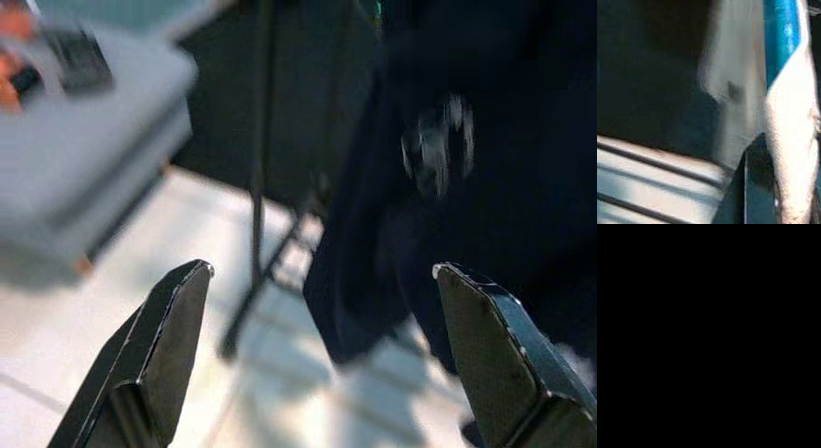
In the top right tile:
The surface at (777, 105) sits 3.1 in from the camera.
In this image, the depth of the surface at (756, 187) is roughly 2.9 in.
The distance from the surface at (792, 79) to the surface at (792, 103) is 0.2 in.
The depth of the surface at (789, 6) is 3.7 in.
